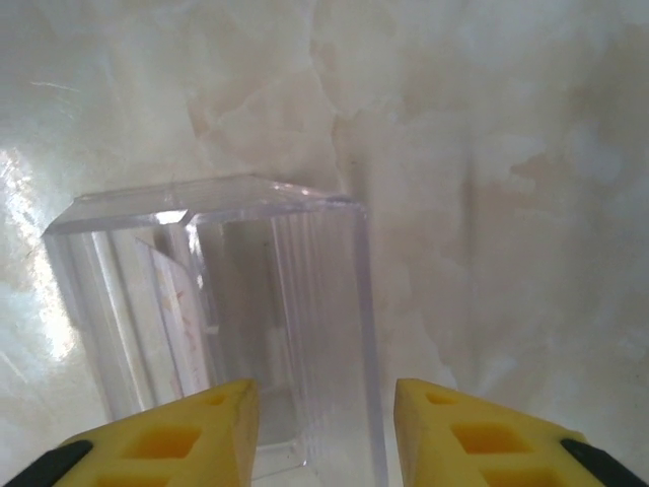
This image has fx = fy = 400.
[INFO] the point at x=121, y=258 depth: 13.2 centimetres
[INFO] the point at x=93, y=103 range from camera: 12.0 centimetres
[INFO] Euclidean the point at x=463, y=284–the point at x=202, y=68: 11.5 centimetres
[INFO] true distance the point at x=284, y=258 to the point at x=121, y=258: 5.4 centimetres
